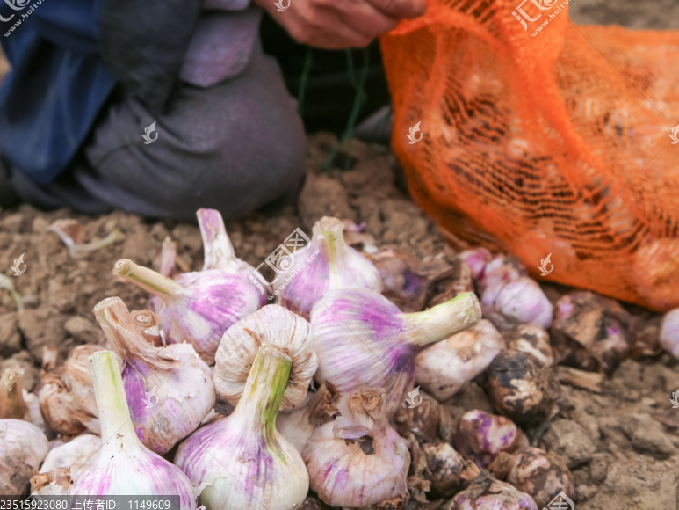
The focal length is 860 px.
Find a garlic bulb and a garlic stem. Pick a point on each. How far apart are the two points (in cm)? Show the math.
Garlic bulb: at (379, 339), depth ≈ 47.8 cm
Garlic stem: at (264, 391), depth ≈ 44.7 cm
Gap across the image ≈ 6.8 cm
Depth gap = 47.8 − 44.7 = 3.1 cm
Straight-line distance = √(gap across the image² + depth gap²) = √(6.8² + 3.1²) = 7.5 cm
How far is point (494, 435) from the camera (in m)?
0.52
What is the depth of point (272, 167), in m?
0.66
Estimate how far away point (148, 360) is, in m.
0.46
